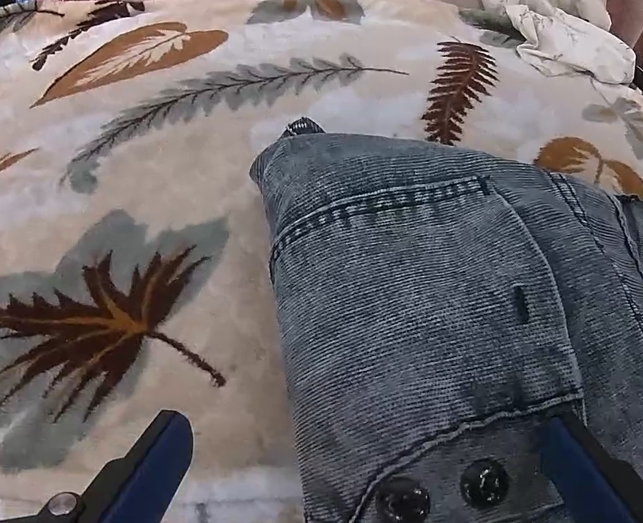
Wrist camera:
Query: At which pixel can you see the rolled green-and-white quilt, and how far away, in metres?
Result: This photo doesn't show any rolled green-and-white quilt.
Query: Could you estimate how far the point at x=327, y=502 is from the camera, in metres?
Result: 0.106 metres
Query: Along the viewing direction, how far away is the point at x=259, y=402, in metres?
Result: 0.160 metres
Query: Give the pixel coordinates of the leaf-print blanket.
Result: x=90, y=208
